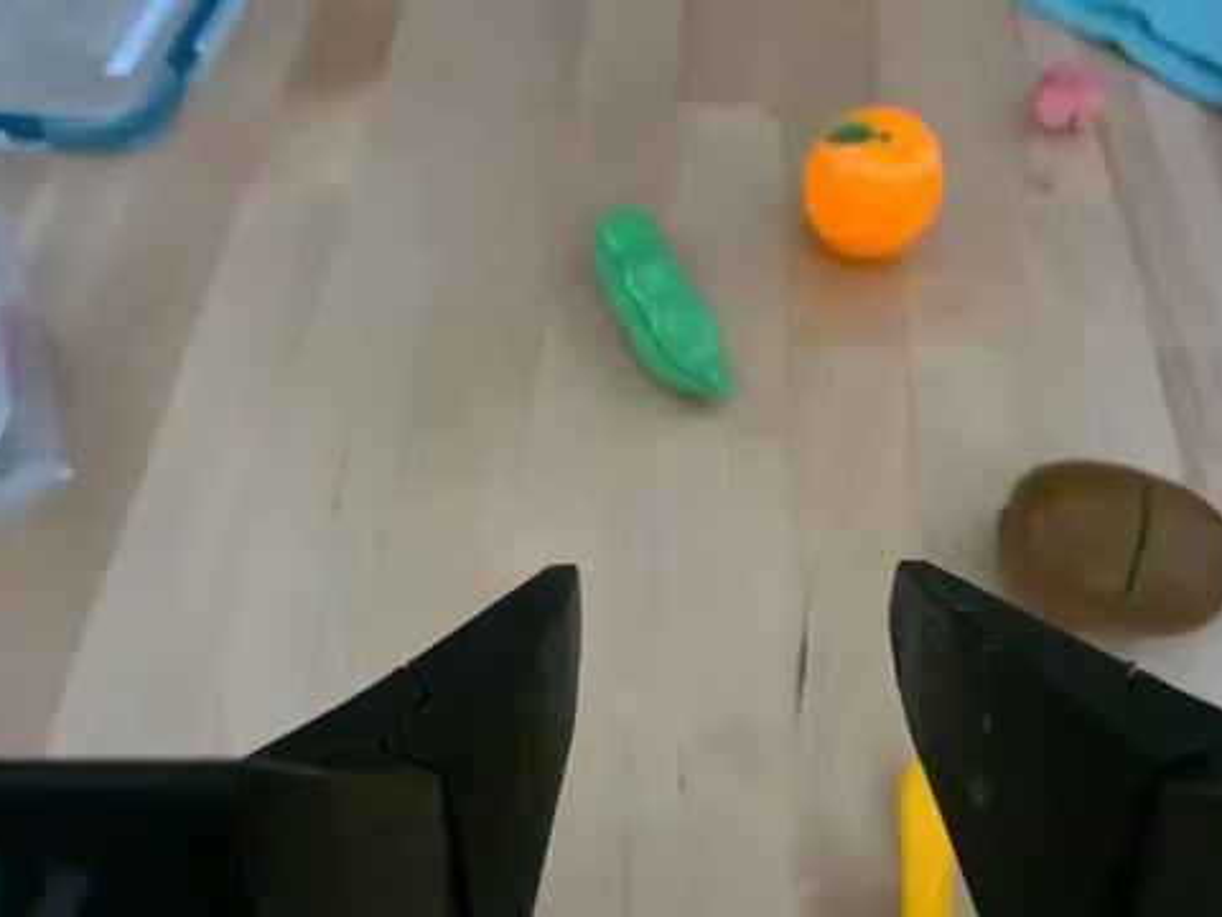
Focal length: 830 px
Verify: width of the green vegetable at (663, 309) > 4 cm?
[A] Yes
[B] No
-> [B]
Range to the green vegetable at (663, 309)?
[A] 52 cm
[B] 29 cm
[C] 9 cm
[D] 16 cm
-> [B]
